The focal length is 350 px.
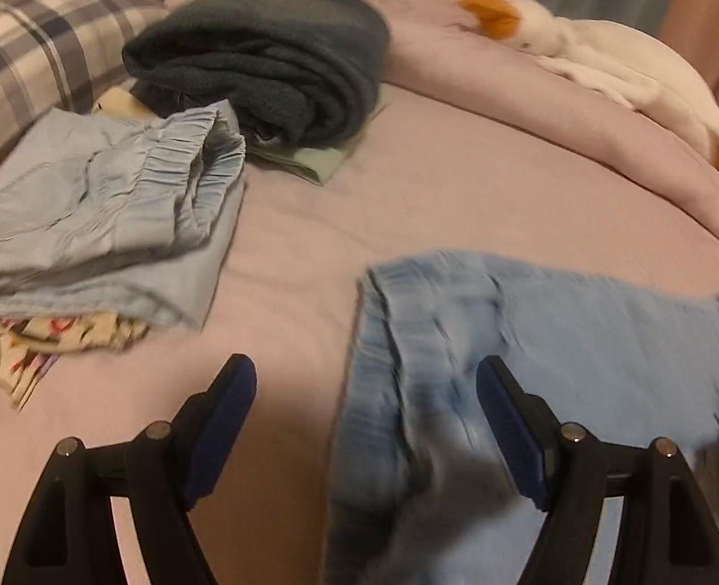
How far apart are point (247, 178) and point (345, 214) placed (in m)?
0.082

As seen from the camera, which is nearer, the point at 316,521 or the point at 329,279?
the point at 316,521

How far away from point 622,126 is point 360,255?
17.37 inches

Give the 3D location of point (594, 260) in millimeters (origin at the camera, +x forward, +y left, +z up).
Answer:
(265, -212, 26)

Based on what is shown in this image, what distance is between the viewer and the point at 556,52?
494mm

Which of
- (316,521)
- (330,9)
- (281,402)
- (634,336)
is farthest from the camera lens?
(330,9)

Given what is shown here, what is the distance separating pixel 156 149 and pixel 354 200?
0.145 metres

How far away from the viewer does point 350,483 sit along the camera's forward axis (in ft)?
0.442

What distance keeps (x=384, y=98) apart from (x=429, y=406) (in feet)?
1.106

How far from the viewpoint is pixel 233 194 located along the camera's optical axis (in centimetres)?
20.7

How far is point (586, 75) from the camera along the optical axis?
0.396 metres

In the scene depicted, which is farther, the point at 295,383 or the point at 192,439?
the point at 295,383

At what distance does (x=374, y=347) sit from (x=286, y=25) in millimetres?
236

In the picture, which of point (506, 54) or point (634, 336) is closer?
point (634, 336)

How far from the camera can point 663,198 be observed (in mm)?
383

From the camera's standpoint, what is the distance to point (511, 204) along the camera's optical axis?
0.939ft

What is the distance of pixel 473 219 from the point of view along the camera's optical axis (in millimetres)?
265

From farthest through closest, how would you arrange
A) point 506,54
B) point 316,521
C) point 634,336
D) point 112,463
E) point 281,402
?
point 506,54, point 634,336, point 281,402, point 316,521, point 112,463

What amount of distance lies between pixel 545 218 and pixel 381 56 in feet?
0.704

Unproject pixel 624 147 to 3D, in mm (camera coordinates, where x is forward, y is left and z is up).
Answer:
(350, -367, 193)

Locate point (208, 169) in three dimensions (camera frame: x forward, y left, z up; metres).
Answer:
(0.200, 0.098, 0.077)

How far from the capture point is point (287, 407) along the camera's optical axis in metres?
0.162

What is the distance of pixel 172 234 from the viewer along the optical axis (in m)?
0.141
